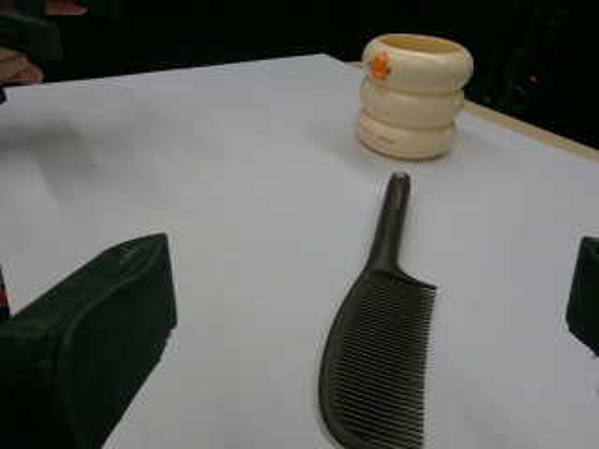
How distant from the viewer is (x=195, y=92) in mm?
527

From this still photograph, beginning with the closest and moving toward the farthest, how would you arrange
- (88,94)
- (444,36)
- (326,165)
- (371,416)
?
(371,416), (326,165), (88,94), (444,36)

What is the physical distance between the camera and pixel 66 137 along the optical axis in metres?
0.412

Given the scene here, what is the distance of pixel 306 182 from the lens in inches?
13.82

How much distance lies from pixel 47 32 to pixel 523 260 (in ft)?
1.148

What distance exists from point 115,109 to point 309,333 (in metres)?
0.377

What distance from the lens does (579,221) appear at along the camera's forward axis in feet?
1.004

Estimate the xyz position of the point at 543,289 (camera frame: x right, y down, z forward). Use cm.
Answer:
(15.6, 4.1, 24.6)

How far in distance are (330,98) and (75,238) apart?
0.355 metres

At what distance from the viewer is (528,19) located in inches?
65.83

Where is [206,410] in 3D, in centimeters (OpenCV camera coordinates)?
(-4.1, 8.3, 18.5)

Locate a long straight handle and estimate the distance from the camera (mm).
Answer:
(394,221), 278 mm

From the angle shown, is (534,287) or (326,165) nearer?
(534,287)

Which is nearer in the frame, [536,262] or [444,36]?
[536,262]

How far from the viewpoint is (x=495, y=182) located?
14.04 inches

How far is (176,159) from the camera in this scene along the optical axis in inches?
14.95

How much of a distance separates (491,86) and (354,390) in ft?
5.903

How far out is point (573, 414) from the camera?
17.9cm
